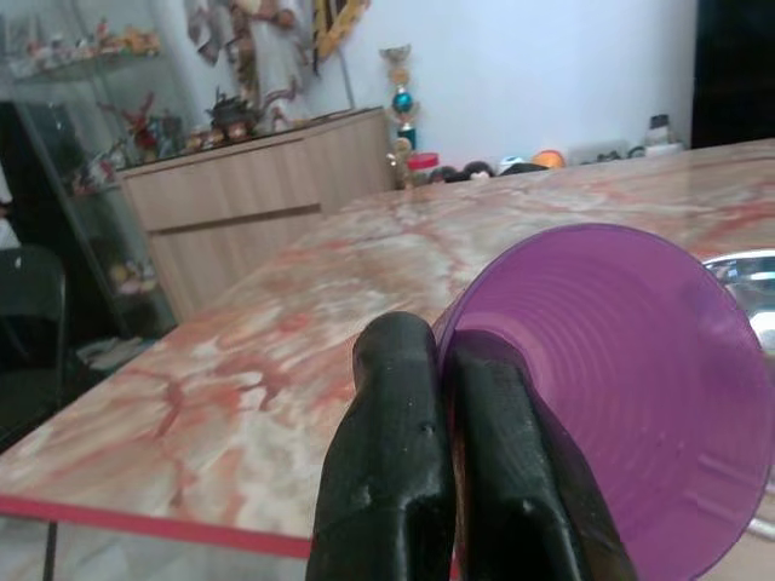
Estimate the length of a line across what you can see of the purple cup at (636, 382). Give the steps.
Actual size ≈ 7.4 cm
Endpoints: (510, 248), (755, 509)
Size in the image = √((755 − 510)² + (509 − 248)²) = 358 px
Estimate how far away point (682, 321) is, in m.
0.121
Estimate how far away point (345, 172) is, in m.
1.264
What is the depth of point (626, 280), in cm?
12.3
